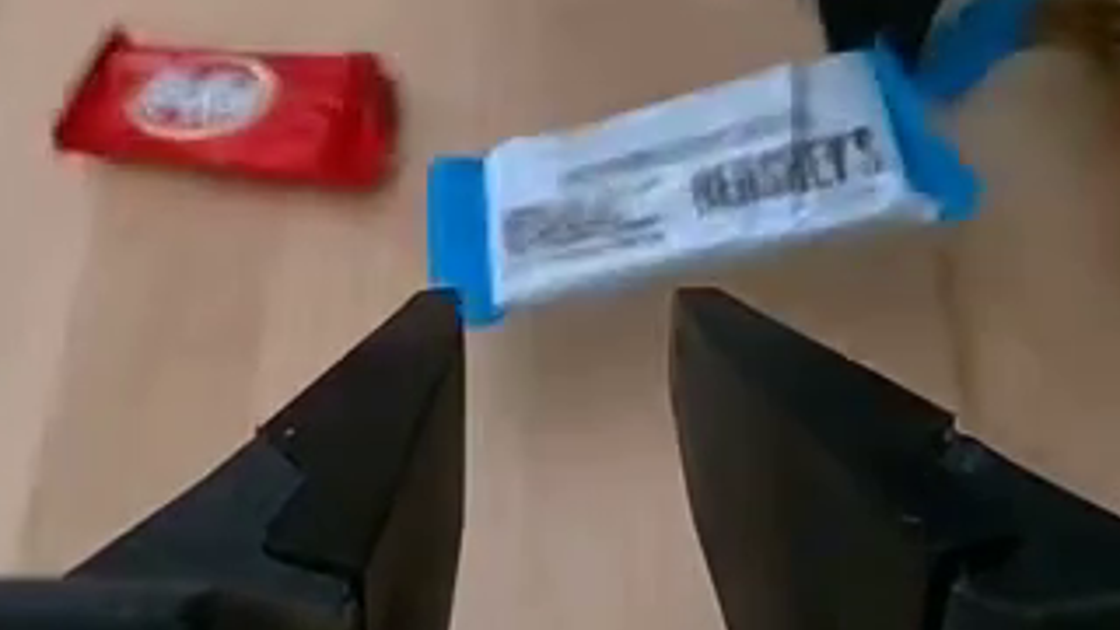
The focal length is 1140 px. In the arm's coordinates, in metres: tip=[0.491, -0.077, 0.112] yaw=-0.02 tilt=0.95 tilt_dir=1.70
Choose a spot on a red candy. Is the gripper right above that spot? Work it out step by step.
Red candy: pixel (281, 117)
Going straight down, the gripper lands at: (651, 613)
Offset right in the picture: about -0.072 m
Offset up in the picture: about 0.107 m
Picture right, in the arm's axes = (cos(yaw), sin(yaw)) = (cos(-0.02), sin(-0.02)) = (1.000, -0.020)
Picture up, in the arm's axes = (-sin(yaw), cos(yaw)) = (0.020, 1.000)
Move = offset right * picture right + offset up * picture up = -0.072 * (1.000, -0.020) + 0.107 * (0.020, 1.000) = (-0.070, 0.108) m
Target = tip + move = (0.491, -0.077) + (-0.070, 0.108) = (0.421, 0.031) m
Distance to move = sqrt((-0.070)^2 + 0.108^2) = 0.129 m
Lined up (within 0.02 m)? 0.129 >= 0.02, so no
